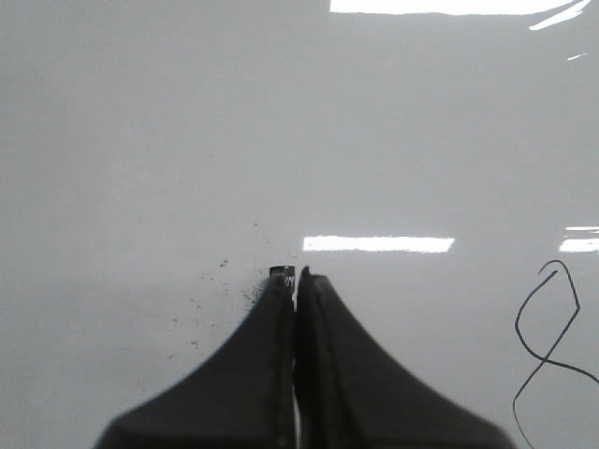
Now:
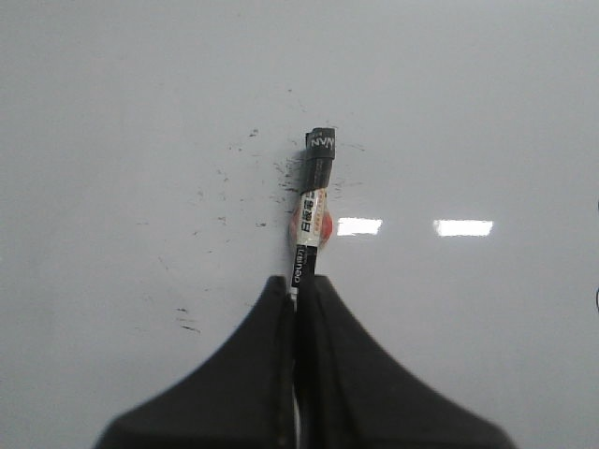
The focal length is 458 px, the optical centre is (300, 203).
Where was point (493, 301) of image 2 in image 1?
hidden
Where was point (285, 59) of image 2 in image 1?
[252, 197]
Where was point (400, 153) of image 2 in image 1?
[351, 280]
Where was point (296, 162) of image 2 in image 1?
[261, 289]
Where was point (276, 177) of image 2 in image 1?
[243, 303]
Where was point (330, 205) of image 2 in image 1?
hidden
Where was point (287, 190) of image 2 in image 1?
hidden
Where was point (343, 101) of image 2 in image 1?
[302, 234]
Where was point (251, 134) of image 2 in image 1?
[221, 264]
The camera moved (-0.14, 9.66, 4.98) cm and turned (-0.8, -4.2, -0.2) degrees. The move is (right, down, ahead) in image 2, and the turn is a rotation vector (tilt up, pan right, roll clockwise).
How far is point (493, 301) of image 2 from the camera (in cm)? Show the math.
Same point in image 1: hidden, so can't triangulate
Depth by eye: about 32.4 cm
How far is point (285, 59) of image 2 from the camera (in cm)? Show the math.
Same point in image 1: (252, 197)
Lens distortion: small
With the camera's turn undone = (252, 197) rotated by (0.8, 4.2, 0.2) degrees = (286, 191)
Shift in y = 191 - 59 = 132 px
Pixels from centre = 191 - 203 = -12 px
Depth = (focal length * move down - pixels from centre * move ahead) / shift = (458 * 9.66 - (-12) * 4.98) / 132 = (4424.28 - (-59.76)) / 132 = 4484.04 / 132 = 34.0 cm
